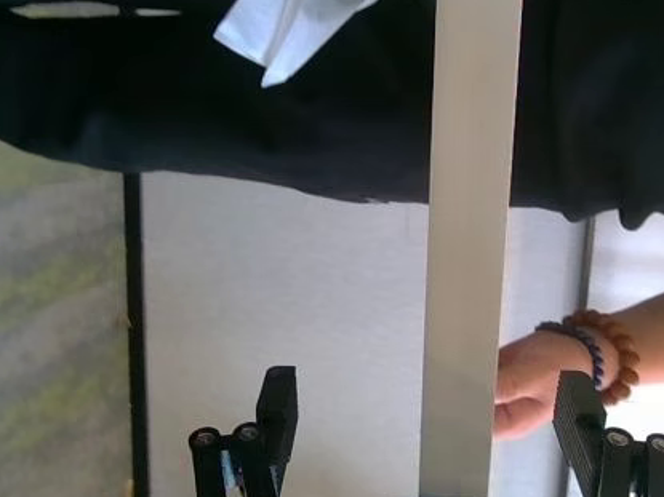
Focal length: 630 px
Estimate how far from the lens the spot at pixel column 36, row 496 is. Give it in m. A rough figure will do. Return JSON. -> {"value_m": 1.23}
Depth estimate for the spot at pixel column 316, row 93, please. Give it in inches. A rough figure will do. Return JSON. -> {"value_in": 22}
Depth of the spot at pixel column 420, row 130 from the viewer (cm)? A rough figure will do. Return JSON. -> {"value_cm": 52}
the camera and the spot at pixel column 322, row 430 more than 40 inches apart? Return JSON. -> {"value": true}
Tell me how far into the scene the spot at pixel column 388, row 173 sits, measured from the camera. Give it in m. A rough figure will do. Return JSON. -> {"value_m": 0.57}
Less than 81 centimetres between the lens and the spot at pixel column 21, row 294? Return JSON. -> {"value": false}
